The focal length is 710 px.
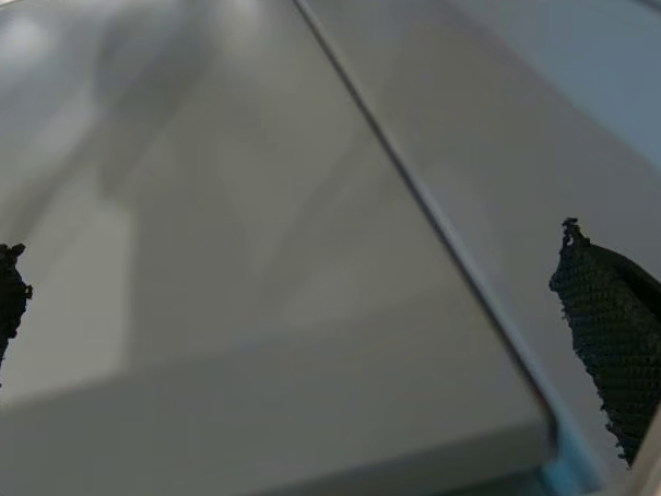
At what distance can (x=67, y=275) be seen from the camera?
0.278m

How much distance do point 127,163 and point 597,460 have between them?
10.35 inches

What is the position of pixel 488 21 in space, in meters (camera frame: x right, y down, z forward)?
(0.077, -0.114, 0.378)

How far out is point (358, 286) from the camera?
24.1cm

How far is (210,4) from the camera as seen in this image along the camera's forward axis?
1.764 feet

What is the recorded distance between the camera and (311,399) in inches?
7.99

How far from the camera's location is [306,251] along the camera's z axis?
0.262 metres

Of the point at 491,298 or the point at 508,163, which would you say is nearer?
the point at 491,298

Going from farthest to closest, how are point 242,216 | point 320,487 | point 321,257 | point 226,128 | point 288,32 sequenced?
point 288,32 > point 226,128 > point 242,216 > point 321,257 > point 320,487

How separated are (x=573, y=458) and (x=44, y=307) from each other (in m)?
0.195

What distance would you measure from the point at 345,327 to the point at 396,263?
34 millimetres

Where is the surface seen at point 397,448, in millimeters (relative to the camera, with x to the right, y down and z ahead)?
(17, 53, 185)

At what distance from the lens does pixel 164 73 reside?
1.447 feet

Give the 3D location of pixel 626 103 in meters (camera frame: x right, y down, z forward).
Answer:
(0.105, -0.052, 0.276)

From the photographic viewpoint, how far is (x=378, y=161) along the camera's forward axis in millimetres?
304

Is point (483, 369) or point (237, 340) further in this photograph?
point (237, 340)

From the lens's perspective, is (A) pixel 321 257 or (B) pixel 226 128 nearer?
(A) pixel 321 257

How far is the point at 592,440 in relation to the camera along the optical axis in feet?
0.582

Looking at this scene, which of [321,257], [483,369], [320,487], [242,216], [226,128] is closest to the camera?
[320,487]

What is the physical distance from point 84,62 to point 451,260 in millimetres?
365

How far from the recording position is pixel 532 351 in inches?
7.99

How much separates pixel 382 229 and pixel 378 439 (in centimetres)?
9.5

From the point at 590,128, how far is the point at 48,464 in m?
0.233
